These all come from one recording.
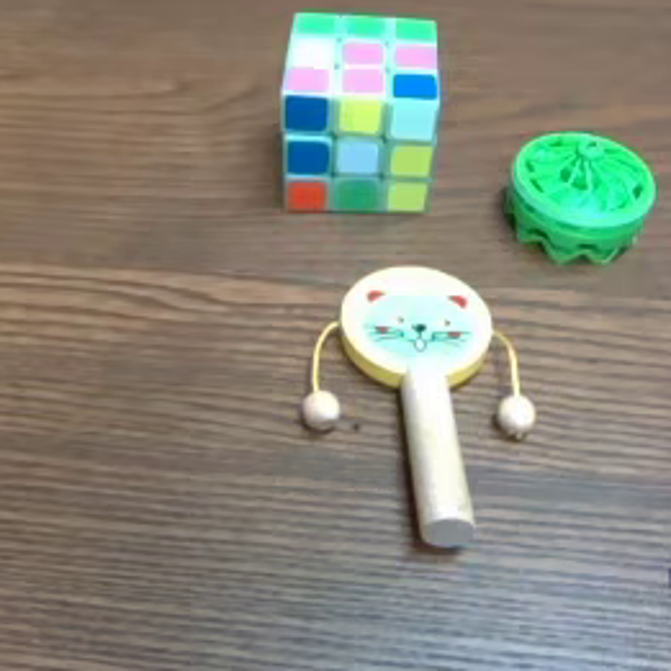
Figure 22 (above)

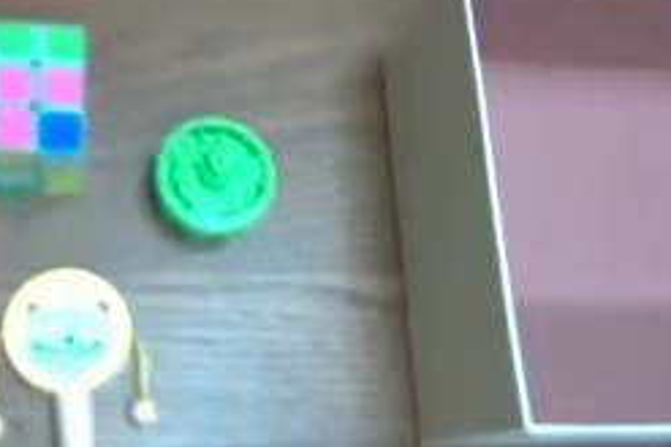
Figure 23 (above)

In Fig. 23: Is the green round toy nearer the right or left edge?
Left.
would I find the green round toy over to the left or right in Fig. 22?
Right.
